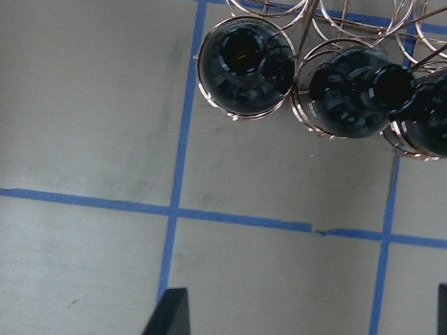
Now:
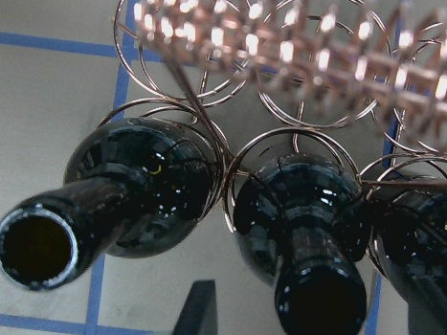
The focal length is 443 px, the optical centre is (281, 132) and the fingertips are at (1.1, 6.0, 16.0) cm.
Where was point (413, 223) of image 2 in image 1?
[430, 94]
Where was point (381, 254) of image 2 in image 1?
[407, 123]
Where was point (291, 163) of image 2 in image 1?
[348, 50]
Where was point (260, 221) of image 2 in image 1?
[333, 86]
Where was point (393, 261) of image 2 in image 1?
[419, 122]
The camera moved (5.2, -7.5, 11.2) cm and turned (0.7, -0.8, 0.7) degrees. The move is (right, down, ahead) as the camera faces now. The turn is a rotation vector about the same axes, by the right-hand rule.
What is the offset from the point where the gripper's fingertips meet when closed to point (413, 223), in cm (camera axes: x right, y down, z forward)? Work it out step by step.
In image 1: (430, 94)
Lens distortion: small
With the camera's turn undone = (430, 94) rotated by (-0.7, 0.8, -0.7) degrees = (436, 97)
Shift in y = 97 - 223 = -126 px
Pixels from centre = 97 - 132 = -35 px
Depth = (focal length * move down - pixels from centre * move ahead) / shift = (443 * (-7.5) - (-35) * 11.2) / (-126) = (-3322.5 - (-392)) / (-126) = -2930.5 / (-126) = 23.3 cm
Right of the camera = (x - centre x) * depth / focal length = (413 - 281) * 23.3 / 443 = 6.9 cm
Down from the camera = (y - centre y) * depth / focal length = (223 - 132) * 23.3 / 443 = 4.8 cm
From the fingertips = (right, down, depth) - fingertips = (6.9, 4.8, 23.3) - (1.1, 6.0, 16.0) = (5.8, -1.2, 7.3) cm
Between the fingers? no
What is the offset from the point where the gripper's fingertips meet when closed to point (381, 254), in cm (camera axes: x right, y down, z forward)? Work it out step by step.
In image 1: (407, 123)
Lens distortion: small
With the camera's turn undone = (407, 123) rotated by (-0.7, 0.8, -0.7) degrees = (414, 127)
Shift in y = 127 - 254 = -127 px
Pixels from centre = 127 - 132 = -5 px
Depth = (focal length * move down - pixels from centre * move ahead) / shift = (443 * (-7.5) - (-5) * 11.2) / (-127) = (-3322.5 - (-56)) / (-127) = -3266.5 / (-127) = 25.7 cm
Right of the camera = (x - centre x) * depth / focal length = (381 - 281) * 25.7 / 443 = 5.8 cm
Down from the camera = (y - centre y) * depth / focal length = (254 - 132) * 25.7 / 443 = 7.1 cm
From the fingertips = (right, down, depth) - fingertips = (5.8, 7.1, 25.7) - (1.1, 6.0, 16.0) = (4.7, 1.1, 9.7) cm
Between the fingers? no
